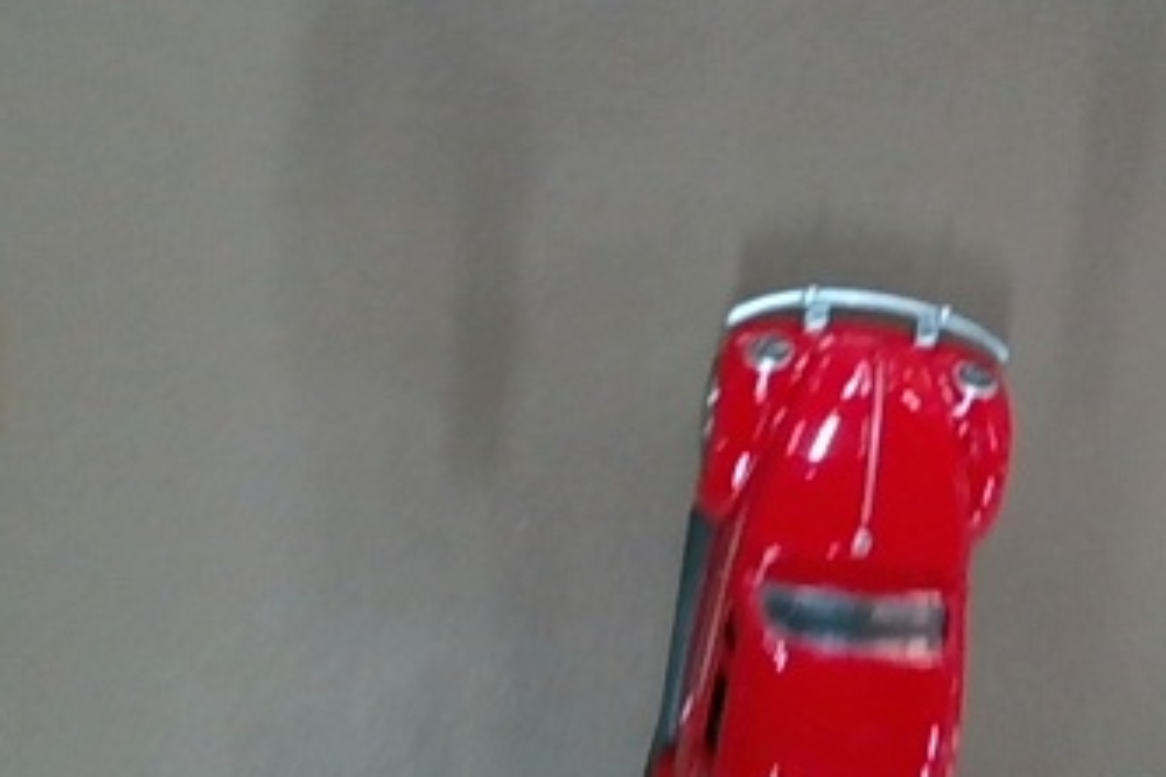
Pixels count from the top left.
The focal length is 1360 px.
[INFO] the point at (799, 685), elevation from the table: 3.2cm.
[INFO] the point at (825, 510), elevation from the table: 2.7cm.
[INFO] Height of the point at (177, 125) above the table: 0.0cm.
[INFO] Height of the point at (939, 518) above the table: 2.6cm.
